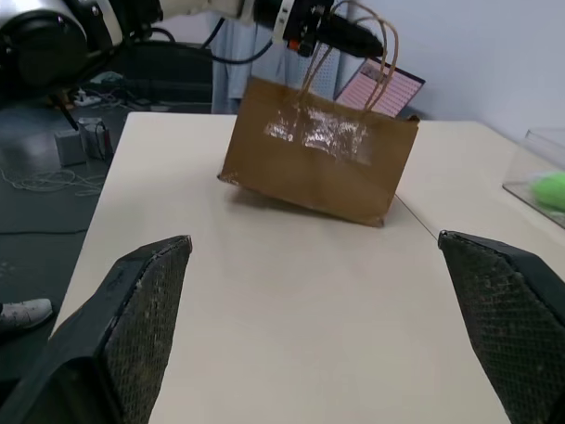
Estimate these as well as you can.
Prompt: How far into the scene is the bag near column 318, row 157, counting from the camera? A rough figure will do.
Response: From where the picture was taken, the bag near column 318, row 157 is about 41cm away.

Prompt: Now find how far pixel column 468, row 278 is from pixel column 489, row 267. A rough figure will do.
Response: The segment joining pixel column 489, row 267 and pixel column 468, row 278 has a length of 1cm.

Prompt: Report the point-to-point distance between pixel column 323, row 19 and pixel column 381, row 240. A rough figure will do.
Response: Pixel column 323, row 19 and pixel column 381, row 240 are 23cm apart.

